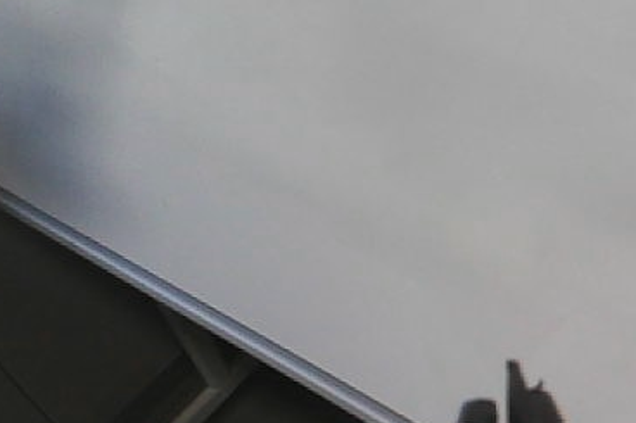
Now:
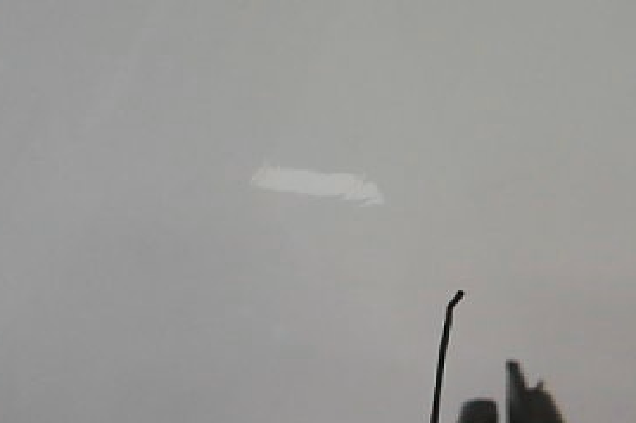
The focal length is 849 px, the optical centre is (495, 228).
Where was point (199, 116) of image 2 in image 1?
out of view
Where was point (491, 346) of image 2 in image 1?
out of view
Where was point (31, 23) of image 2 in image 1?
out of view
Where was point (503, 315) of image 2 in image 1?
out of view
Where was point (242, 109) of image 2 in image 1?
out of view
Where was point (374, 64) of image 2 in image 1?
out of view
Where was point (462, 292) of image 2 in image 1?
out of view
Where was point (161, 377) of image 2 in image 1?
out of view
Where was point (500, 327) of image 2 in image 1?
out of view
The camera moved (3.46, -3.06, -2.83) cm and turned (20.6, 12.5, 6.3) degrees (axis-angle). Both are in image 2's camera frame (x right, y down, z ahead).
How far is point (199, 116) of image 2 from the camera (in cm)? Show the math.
In image 1: out of view, so can't triangulate
Estimated depth: about 47.7 cm
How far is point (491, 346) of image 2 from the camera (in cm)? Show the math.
In image 1: out of view, so can't triangulate
Estimated depth: about 41.1 cm
